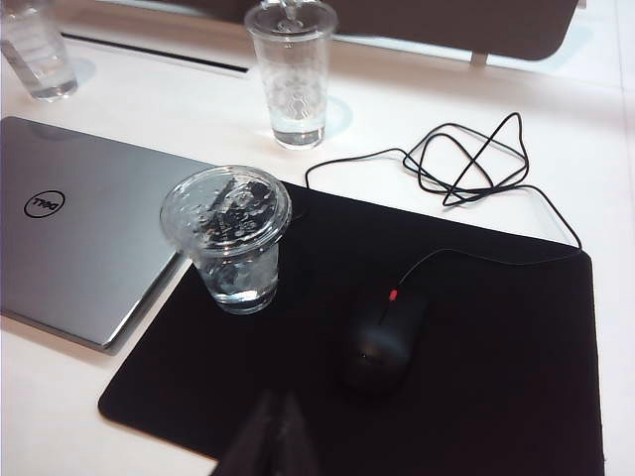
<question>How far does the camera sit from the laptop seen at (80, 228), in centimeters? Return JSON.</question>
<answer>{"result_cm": 45.0}</answer>
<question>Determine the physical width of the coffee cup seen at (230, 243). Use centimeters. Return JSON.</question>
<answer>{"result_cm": 8.8}</answer>
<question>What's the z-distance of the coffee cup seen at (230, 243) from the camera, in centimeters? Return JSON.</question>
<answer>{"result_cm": 31.7}</answer>
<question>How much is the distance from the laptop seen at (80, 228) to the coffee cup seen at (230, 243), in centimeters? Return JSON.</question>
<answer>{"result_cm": 22.0}</answer>
